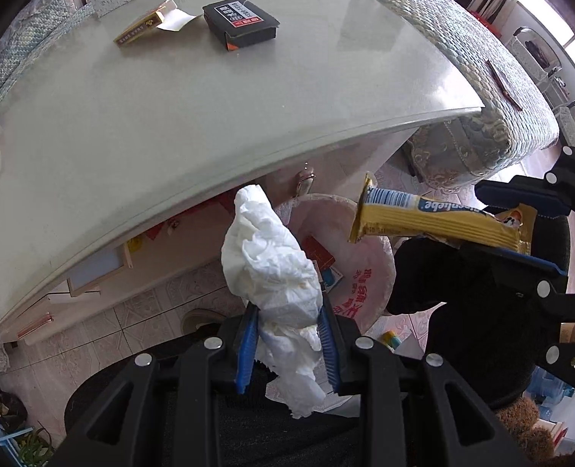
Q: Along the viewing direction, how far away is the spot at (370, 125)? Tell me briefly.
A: About 0.165 m.
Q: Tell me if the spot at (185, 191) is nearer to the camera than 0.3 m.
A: Yep.
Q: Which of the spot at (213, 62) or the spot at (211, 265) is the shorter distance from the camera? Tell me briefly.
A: The spot at (213, 62), I think.
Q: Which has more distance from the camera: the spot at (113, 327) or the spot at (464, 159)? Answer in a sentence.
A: The spot at (113, 327) is the more distant one.
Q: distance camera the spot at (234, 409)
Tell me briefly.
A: Roughly 0.208 m from the viewpoint.
